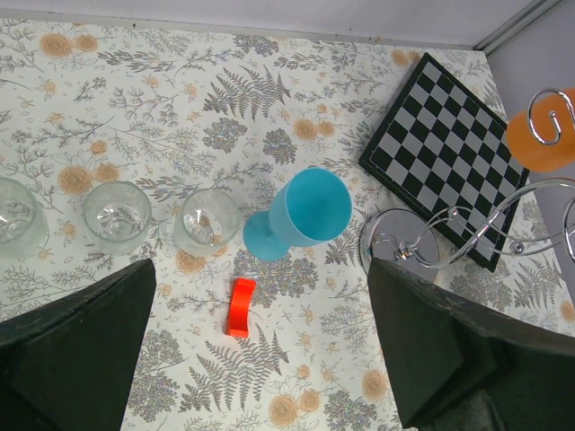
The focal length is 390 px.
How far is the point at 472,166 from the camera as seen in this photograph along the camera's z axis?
2.448ft

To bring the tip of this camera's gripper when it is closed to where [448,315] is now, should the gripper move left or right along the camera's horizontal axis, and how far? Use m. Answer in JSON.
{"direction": "right", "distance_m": 0.047}

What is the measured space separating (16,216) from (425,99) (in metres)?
0.69

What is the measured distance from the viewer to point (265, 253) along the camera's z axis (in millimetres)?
557

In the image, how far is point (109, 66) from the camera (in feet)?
1.79

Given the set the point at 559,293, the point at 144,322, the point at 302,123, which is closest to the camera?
the point at 144,322

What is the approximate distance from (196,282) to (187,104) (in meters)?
0.27

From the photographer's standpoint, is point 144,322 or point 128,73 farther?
point 128,73

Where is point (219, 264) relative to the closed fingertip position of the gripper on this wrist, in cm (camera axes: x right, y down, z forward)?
(-8.4, 4.7, 38.2)

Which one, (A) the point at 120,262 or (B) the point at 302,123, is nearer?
(A) the point at 120,262

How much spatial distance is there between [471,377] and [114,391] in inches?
3.65

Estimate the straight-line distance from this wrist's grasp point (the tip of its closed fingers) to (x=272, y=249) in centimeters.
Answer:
41.4

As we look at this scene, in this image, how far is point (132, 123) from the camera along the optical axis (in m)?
0.54

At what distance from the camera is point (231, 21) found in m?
0.64

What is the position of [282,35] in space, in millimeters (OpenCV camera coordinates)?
(-10, -319, 685)

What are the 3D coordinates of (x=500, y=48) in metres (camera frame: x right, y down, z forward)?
(0.475, -0.372, 0.885)

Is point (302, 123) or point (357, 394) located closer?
point (357, 394)

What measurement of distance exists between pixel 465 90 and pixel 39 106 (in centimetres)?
76.5

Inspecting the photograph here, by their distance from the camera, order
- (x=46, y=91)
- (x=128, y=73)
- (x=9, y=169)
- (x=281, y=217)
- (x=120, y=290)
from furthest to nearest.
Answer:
(x=128, y=73) > (x=46, y=91) > (x=9, y=169) > (x=281, y=217) > (x=120, y=290)

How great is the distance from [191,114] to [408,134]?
0.38 metres

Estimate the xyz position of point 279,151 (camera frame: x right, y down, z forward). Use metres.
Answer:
(-0.013, -0.102, 0.618)

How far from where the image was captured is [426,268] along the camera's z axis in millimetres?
644

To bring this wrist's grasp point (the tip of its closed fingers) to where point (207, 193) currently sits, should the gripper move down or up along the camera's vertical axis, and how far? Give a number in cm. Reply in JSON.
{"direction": "up", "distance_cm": 4.7}

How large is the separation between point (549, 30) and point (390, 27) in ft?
1.07

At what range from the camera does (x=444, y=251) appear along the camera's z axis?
690mm

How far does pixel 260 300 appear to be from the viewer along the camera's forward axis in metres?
0.54

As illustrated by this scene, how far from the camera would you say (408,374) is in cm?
10.9
